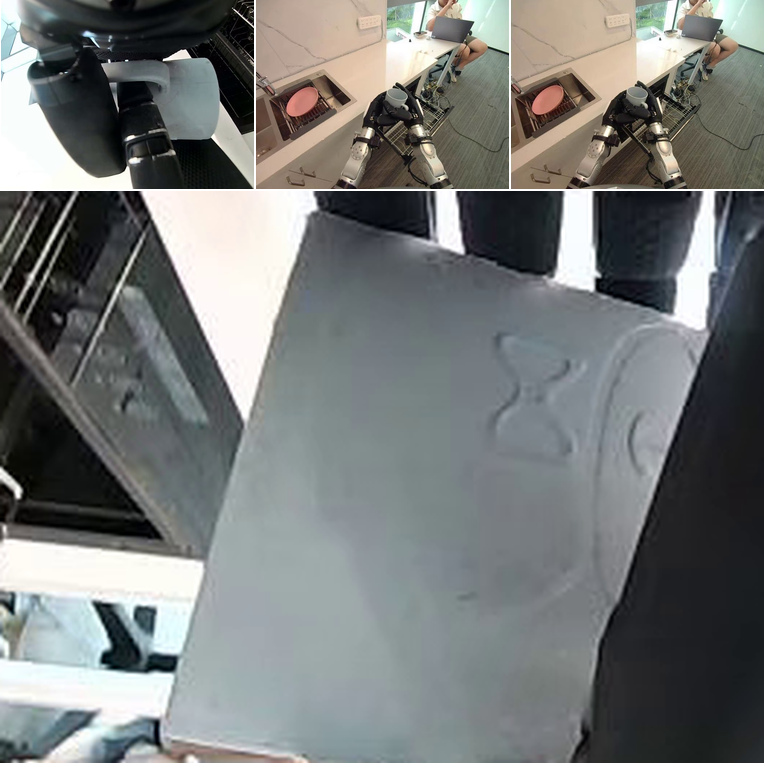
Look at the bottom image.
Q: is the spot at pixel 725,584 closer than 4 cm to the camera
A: No
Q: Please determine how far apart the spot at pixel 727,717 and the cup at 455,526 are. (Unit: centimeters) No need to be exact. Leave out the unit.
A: 5
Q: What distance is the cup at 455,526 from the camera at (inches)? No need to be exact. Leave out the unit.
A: 4
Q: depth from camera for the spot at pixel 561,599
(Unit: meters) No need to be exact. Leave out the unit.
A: 0.10
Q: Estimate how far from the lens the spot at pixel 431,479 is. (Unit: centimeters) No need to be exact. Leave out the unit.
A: 11
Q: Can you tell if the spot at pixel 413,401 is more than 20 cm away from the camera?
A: No
